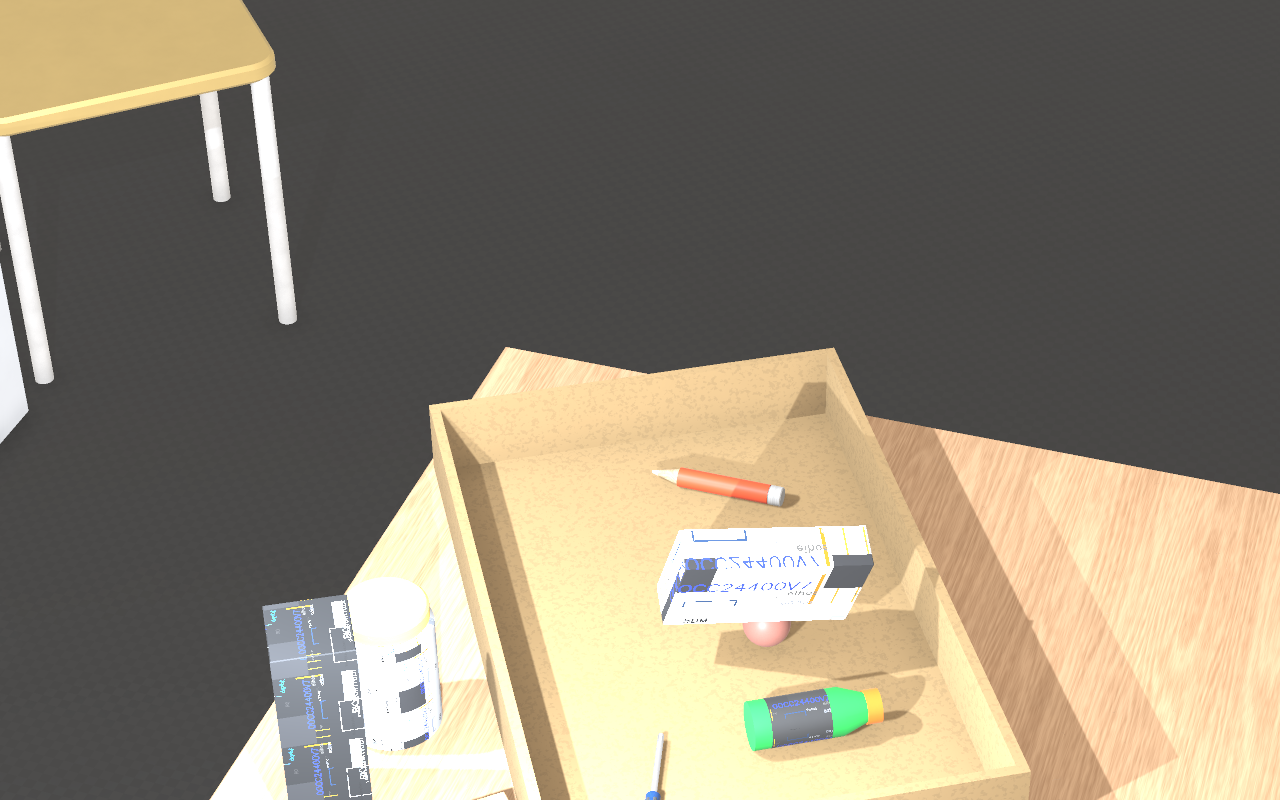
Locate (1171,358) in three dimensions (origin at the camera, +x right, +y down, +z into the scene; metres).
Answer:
(0.796, -0.062, 4.102)

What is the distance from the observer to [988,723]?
2.28m

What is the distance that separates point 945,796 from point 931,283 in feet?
7.02

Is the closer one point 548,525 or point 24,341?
point 548,525

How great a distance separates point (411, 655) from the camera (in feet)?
7.49

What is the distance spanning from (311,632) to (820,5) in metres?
3.01

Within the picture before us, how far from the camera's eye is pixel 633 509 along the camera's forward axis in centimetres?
259.8

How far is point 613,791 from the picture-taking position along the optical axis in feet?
7.54

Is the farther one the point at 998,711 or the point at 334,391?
the point at 334,391

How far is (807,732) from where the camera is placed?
2.32 m

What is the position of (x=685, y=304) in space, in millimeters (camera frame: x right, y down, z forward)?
(70, -148, 4239)

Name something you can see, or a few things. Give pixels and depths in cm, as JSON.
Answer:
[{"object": "jar", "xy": [396, 662], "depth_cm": 228.0}, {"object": "box", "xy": [764, 574], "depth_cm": 233.3}]

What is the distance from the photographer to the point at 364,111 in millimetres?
4722

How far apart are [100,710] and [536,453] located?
43.67 inches

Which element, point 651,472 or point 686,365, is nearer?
point 651,472

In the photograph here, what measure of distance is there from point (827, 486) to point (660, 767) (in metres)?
0.41

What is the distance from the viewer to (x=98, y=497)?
3.89 metres

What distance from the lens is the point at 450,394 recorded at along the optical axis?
4.07 metres
